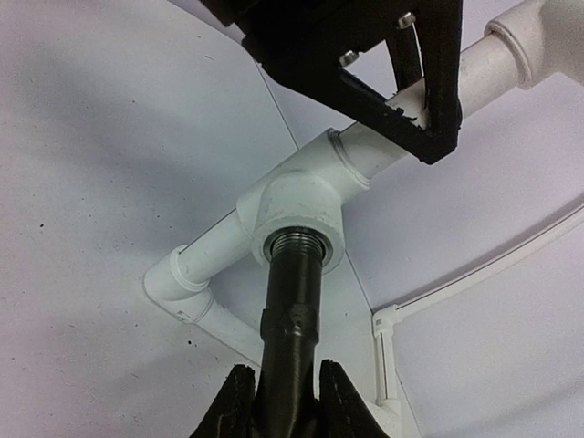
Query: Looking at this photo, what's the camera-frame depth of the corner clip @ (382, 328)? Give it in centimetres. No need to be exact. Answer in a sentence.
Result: Seen from the camera, the corner clip @ (382, 328) lies at a depth of 47 centimetres.
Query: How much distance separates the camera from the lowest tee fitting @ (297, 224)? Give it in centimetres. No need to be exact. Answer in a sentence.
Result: From where the picture was taken, the lowest tee fitting @ (297, 224) is about 12 centimetres away.
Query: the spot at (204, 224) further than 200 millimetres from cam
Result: yep
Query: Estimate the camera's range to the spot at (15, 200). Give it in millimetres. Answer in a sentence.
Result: In this image, the depth of the spot at (15, 200) is roughly 160 millimetres.
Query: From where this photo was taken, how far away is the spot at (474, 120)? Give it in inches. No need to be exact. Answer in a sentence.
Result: From the viewpoint of this photo, the spot at (474, 120) is 19 inches away.
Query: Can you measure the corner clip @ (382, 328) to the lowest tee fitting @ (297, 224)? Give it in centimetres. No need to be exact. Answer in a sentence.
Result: A straight line from the corner clip @ (382, 328) to the lowest tee fitting @ (297, 224) would be 42 centimetres long.
